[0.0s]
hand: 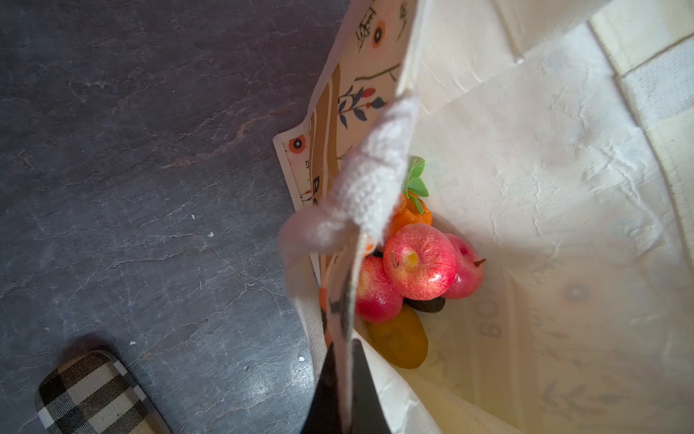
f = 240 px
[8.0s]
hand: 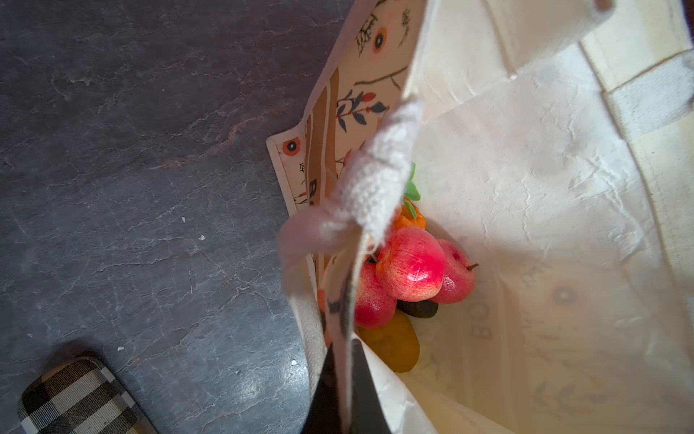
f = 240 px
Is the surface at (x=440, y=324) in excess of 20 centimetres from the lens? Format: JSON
{"estimate": true}

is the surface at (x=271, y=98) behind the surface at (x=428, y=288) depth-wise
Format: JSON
{"estimate": true}

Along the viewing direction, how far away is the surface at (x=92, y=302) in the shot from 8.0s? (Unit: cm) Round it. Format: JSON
{"estimate_cm": 26}

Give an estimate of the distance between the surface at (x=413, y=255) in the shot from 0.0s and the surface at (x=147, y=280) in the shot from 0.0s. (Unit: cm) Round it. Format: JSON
{"estimate_cm": 30}

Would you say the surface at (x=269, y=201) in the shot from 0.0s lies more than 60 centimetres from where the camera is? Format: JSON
{"estimate": false}

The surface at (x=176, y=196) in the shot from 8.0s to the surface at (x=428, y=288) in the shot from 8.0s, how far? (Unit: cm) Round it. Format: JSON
{"estimate_cm": 29}

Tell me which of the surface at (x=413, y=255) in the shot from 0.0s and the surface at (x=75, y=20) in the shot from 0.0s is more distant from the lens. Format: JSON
{"estimate": "surface at (x=75, y=20) in the shot from 0.0s"}

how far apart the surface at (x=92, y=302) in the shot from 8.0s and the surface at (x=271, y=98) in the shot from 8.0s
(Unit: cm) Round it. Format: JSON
{"estimate_cm": 30}

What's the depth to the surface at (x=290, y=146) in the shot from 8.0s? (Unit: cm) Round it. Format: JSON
{"estimate_cm": 32}

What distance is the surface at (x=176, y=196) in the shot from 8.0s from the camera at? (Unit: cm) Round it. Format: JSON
{"estimate_cm": 29}

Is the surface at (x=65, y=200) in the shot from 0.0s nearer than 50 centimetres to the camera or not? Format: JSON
{"estimate": true}

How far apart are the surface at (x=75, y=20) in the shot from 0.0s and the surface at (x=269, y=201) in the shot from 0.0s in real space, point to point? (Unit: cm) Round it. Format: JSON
{"estimate_cm": 31}

